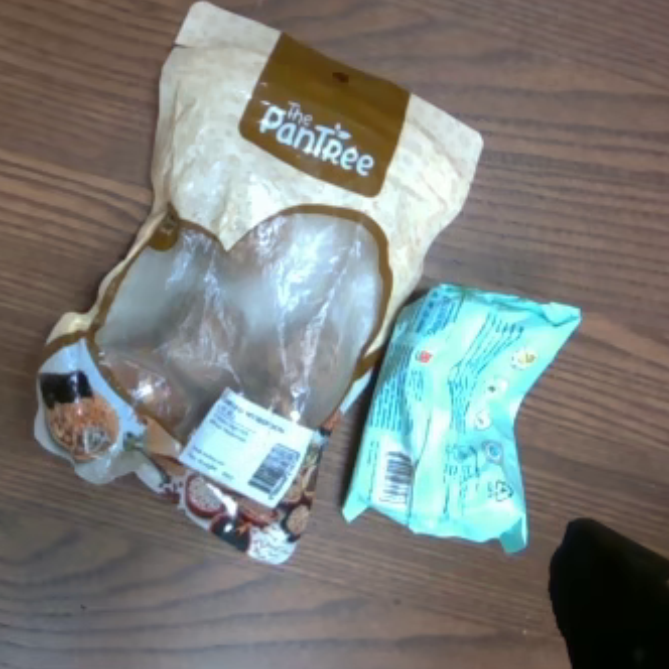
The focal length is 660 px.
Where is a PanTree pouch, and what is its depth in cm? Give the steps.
Position in the image: (202, 375)
Opposite edges: (147, 487), (345, 66)
Span in pixels = √((345 − 147)² + (487 − 66)²) = 465 px
Physical span ≈ 21.1 cm
Depth = focal length × physical span ÷ span in pixels = 660 × 21.1 ÷ 465 = 29.9 cm
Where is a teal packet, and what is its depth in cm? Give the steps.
Position in the image: (480, 341)
Opposite edges: (432, 534), (490, 293)
Span in pixels = √((490 − 432)² + (534 − 293)²) = 248 px
Physical span ≈ 11.2 cm
Depth = focal length × physical span ÷ span in pixels = 660 × 11.2 ÷ 248 = 29.8 cm
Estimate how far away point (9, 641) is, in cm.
30.1
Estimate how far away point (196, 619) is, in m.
0.308
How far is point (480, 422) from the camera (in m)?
0.299
